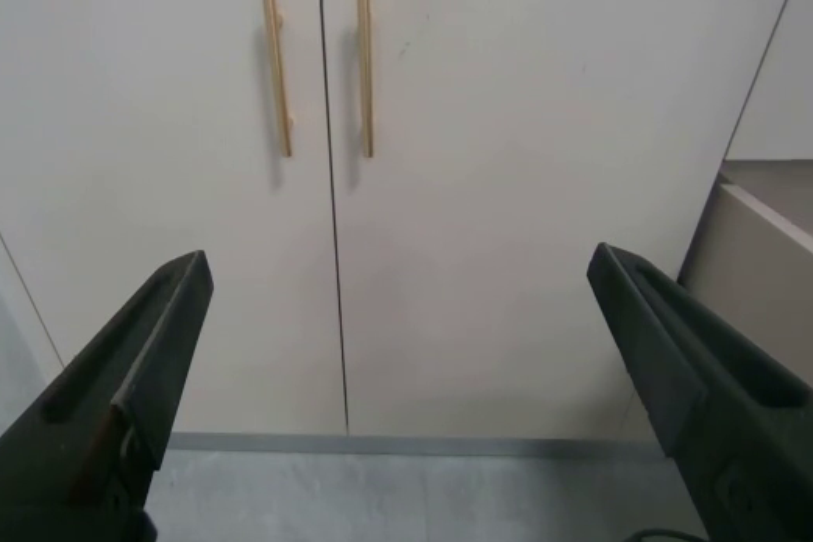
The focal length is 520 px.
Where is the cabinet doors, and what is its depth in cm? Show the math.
Pixel: (492, 203)
Endpoints: (337, 219), (698, 219)
Size in pixels = 698 - 337 = 361 px
True size ~ 37.3 cm
Distance = focal length * true size / size in pixels = 520 * 37.3 / 361 = 53.7 cm
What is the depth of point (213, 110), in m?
0.477
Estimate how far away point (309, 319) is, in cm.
61.3
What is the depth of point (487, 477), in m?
0.786
